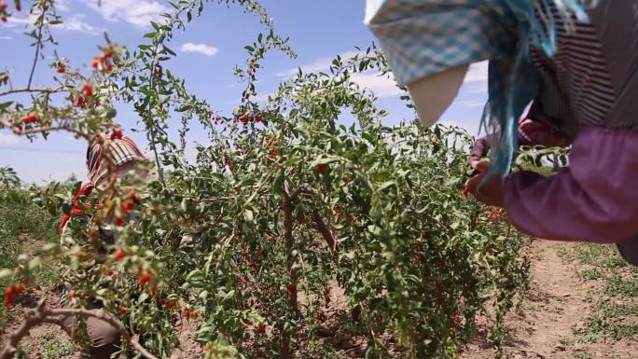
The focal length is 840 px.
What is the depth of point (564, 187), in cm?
168.9
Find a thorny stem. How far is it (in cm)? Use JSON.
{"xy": [37, 45], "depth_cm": 207.3}
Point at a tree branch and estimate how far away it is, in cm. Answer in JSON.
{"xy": [324, 230], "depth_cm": 325.7}
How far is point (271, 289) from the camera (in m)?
3.19
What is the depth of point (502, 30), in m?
1.66
